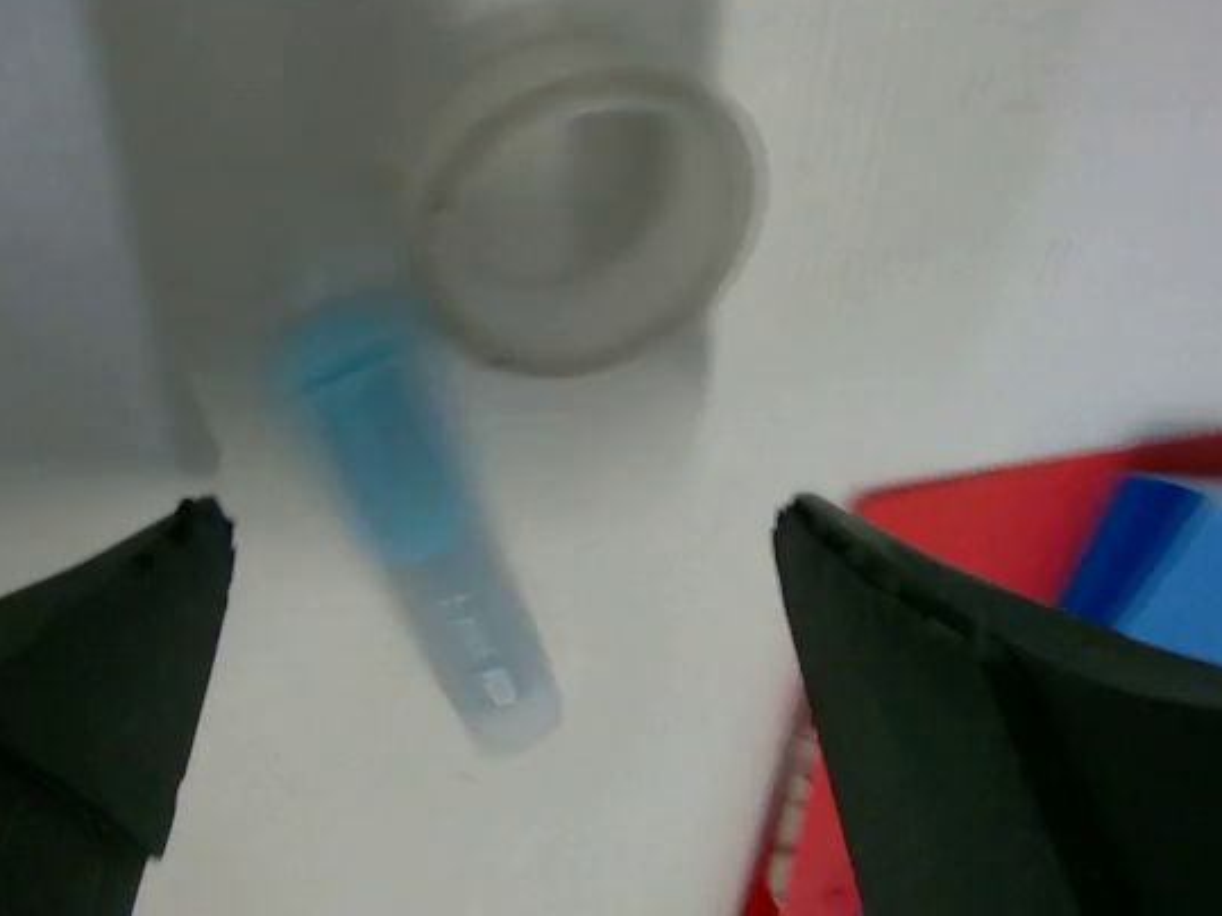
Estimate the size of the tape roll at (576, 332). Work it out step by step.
Physical size: about 5.6 cm
Edges: (502, 366), (653, 64)
Size in the image = sqrt((653 - 502)^2 + (366 - 64)^2) = 338 px
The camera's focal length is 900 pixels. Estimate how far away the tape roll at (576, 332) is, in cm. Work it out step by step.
Distance from the camera = focal length * physical size / size in the image = 900 * 5.6 / 338 = 14.9 cm
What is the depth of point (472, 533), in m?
0.177
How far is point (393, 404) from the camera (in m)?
0.157
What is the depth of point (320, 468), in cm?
16.0
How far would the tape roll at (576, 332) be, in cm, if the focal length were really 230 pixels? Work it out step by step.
Distance from the camera = focal length * physical size / size in the image = 230 * 5.6 / 338 = 3.8 cm
